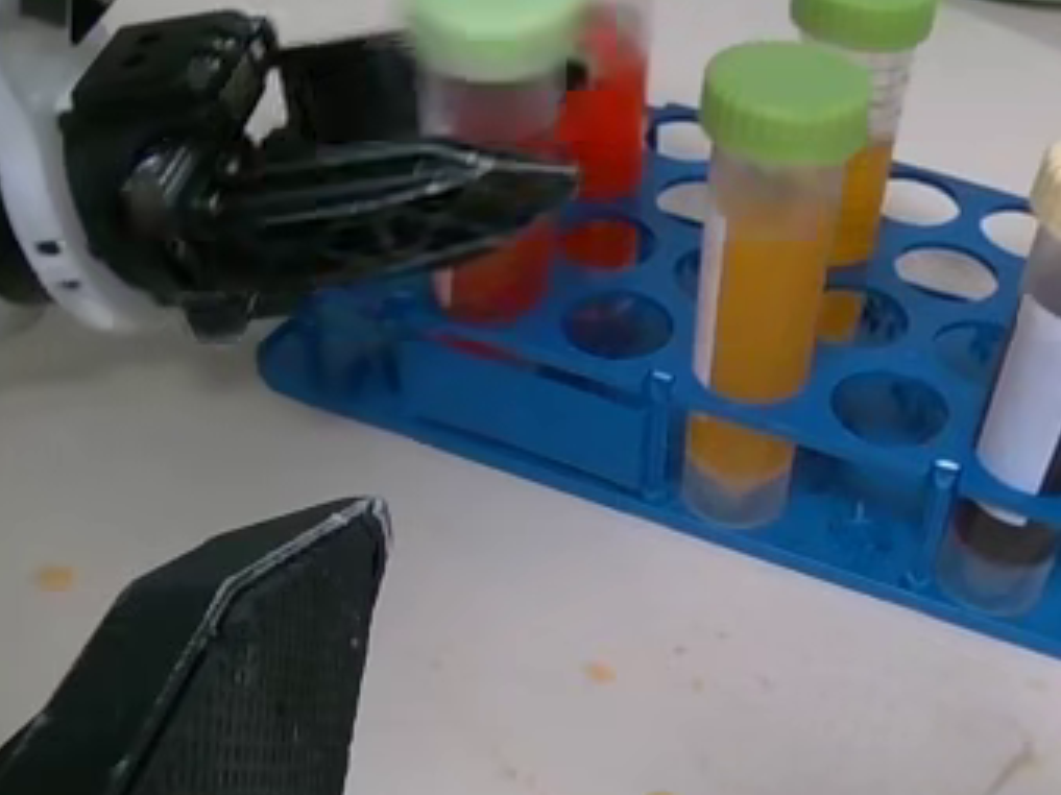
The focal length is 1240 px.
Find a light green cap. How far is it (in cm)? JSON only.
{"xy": [784, 101], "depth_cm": 25.1}
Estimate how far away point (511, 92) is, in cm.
26.9
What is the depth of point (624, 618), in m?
0.302
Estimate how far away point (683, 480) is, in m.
0.324
